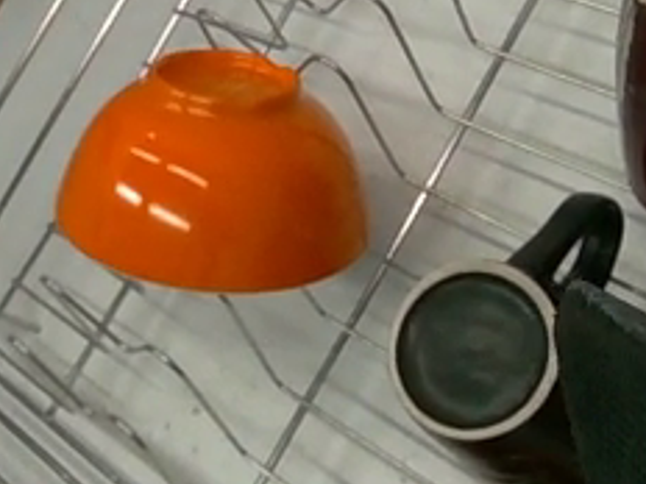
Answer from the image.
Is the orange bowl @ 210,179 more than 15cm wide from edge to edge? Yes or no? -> no
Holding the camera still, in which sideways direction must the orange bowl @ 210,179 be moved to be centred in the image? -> right
